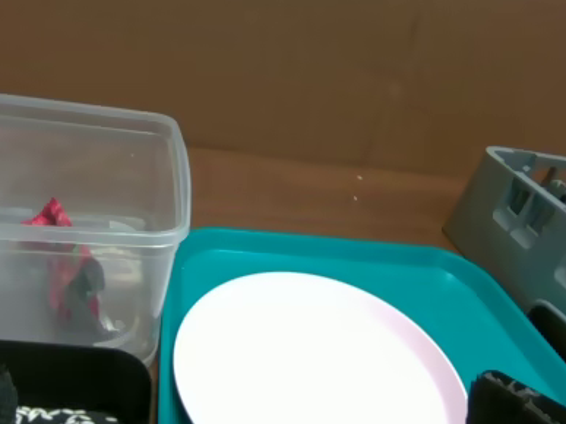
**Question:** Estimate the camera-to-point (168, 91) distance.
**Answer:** Roughly 572 mm.

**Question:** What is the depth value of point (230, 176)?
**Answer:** The camera is 563 mm from point (230, 176).

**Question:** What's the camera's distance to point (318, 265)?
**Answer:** It's roughly 433 mm from the lens.

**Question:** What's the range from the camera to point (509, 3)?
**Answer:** 608 mm or so.

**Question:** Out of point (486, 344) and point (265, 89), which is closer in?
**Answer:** Point (486, 344).

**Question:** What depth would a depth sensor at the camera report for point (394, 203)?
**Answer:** Its depth is about 597 mm.

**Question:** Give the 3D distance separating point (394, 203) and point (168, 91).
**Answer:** The distance is about 308 mm.

